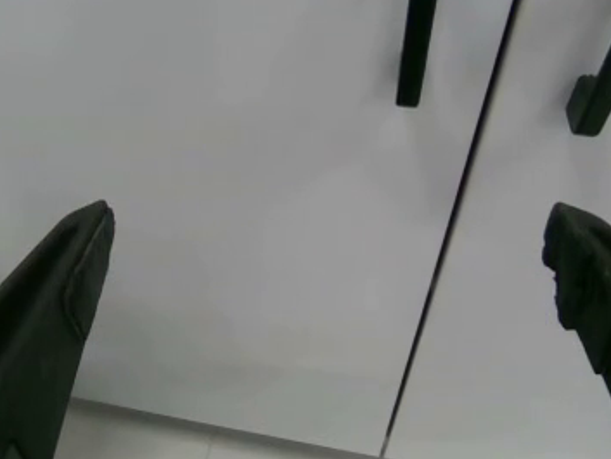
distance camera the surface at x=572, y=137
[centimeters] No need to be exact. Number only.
29
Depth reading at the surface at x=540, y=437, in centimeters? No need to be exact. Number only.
53
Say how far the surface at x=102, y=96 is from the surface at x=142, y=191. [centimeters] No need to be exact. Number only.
7
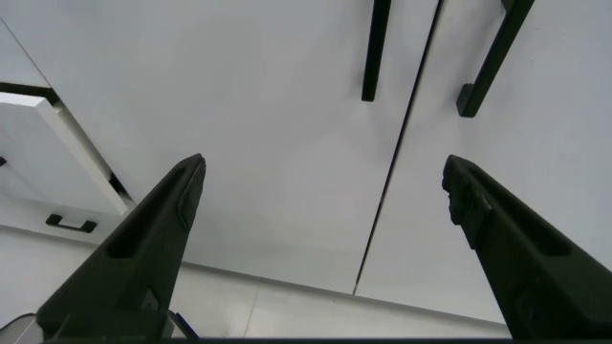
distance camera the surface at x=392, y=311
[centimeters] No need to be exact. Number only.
70
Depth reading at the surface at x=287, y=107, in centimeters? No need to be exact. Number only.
31
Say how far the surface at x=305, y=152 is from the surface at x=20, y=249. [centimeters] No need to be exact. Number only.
87
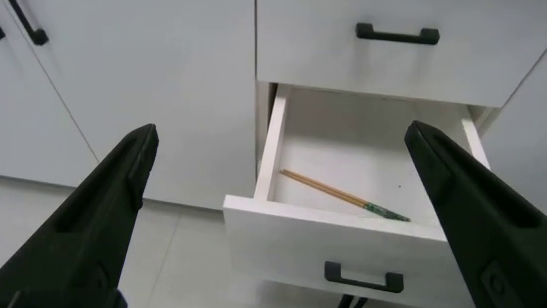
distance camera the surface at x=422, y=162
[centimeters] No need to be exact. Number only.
12
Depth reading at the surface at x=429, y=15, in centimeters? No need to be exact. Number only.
41
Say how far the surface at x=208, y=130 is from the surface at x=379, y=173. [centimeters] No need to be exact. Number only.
33
